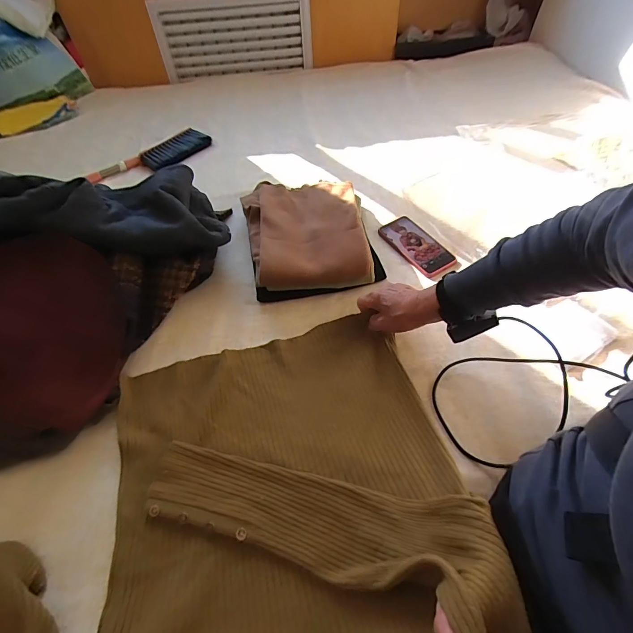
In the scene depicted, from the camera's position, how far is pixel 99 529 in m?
0.433

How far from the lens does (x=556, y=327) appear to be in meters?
0.578

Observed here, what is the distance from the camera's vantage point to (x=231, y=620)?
37.1cm

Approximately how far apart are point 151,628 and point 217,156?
95.3 cm

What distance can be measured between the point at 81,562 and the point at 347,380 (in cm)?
39.5

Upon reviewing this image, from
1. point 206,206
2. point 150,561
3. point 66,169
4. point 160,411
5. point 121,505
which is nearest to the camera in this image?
point 150,561

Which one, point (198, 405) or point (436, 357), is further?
point (436, 357)

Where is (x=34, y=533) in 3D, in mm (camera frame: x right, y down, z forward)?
(-340, 262, 434)

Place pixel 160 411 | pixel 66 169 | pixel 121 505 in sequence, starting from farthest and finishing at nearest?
pixel 66 169, pixel 160 411, pixel 121 505

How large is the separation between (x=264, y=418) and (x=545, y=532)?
1.128ft

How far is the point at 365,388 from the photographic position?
552mm

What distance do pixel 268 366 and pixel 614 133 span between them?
917mm

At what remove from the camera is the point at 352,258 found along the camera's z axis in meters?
0.642

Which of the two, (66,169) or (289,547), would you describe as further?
(66,169)

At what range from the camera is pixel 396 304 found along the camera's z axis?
0.534 meters

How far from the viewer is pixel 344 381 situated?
0.560m

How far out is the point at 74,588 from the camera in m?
0.397

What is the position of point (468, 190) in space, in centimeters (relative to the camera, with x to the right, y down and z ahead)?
(39.9, -33.1, 94.5)

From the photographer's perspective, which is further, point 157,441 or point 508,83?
point 508,83

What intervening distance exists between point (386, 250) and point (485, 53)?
95.1 cm

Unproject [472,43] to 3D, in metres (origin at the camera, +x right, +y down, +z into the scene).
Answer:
(0.536, -0.941, 1.240)

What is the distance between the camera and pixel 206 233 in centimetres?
61.6

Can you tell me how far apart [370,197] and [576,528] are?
0.724 meters
